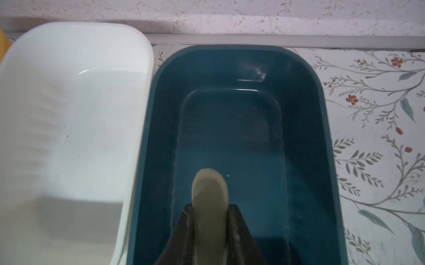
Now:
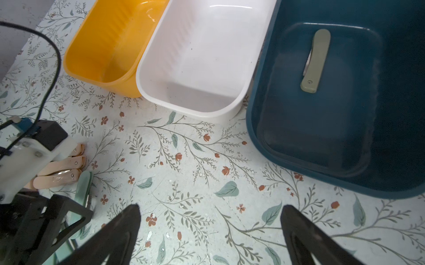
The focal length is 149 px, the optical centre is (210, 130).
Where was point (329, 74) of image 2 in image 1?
[235, 151]
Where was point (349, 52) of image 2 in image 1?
[250, 121]
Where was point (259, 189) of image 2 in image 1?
out of view
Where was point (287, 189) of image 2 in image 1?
out of view
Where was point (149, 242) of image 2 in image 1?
out of view
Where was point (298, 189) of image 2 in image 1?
out of view
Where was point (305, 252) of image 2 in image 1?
on the gripper
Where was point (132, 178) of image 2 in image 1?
out of view
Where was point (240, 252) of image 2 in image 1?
out of view
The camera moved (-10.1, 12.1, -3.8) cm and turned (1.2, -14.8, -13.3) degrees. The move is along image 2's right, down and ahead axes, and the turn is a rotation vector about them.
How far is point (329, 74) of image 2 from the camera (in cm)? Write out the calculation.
Match in image 1: (235, 151)
Lens distortion: small
Corrected for the turn = (235, 151) rotated by (-1.2, 14.8, 13.3) degrees = (271, 166)
Shift in y = 166 - 74 = 92 px
Pixels from centre = 166 - 130 = 36 px
Depth = (focal length * move down - pixels from centre * move ahead) / shift = (149 * 12.1 - 36 * (-3.8)) / 92 = (1802.9 - (-136.8)) / 92 = 1939.7 / 92 = 21.1 cm
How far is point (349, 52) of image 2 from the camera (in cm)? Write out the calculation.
Match in image 1: (250, 121)
Lens distortion: small, but non-square pixels can throw off triangulation
Depth ≈ 22.2 cm
